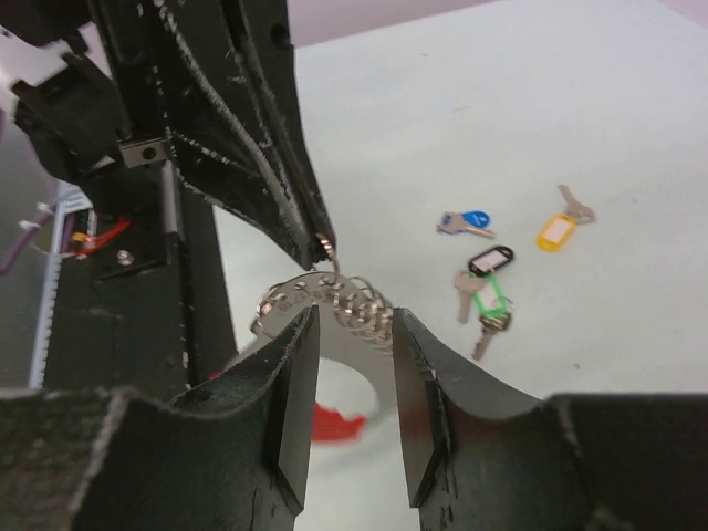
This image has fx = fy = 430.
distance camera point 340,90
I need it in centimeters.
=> 57.3
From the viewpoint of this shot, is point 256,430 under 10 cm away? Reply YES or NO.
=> YES.
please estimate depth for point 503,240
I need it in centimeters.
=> 40.3
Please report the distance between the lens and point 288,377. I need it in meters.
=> 0.088
